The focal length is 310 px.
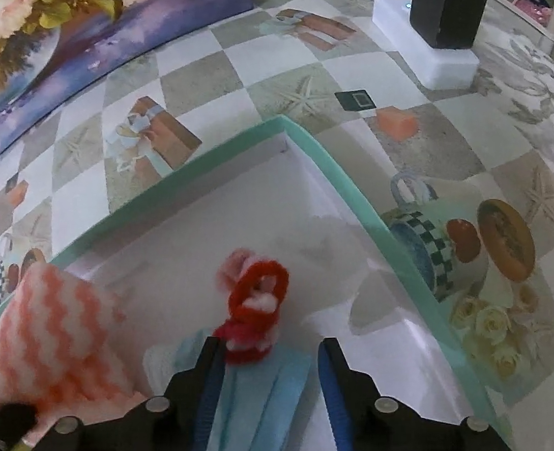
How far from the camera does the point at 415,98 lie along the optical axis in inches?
7.97

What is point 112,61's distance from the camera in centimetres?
27.7

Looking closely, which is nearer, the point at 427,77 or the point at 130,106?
the point at 427,77

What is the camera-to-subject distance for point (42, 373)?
0.104 m

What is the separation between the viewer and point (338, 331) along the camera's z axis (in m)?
0.143

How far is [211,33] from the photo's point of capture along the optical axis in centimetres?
27.2

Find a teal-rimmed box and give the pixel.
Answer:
(344,190)

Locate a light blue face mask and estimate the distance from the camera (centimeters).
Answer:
(258,419), 11.3 centimeters

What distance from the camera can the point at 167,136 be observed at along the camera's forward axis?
0.215 m

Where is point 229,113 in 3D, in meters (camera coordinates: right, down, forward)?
(-0.033, -0.081, 0.212)

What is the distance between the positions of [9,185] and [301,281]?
0.324 m

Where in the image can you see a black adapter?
(446, 6)

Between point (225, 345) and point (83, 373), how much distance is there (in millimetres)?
78

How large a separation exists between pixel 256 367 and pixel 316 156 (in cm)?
11.0

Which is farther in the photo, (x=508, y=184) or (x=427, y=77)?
(x=427, y=77)

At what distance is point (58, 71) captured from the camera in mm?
256

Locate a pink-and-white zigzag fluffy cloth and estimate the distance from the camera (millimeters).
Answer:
(59,333), 114 millimeters

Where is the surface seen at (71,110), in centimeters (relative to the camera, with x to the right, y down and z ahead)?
(-21.6, -13.0, 26.7)

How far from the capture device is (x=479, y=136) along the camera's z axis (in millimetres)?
182

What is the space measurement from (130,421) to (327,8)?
1.157 ft
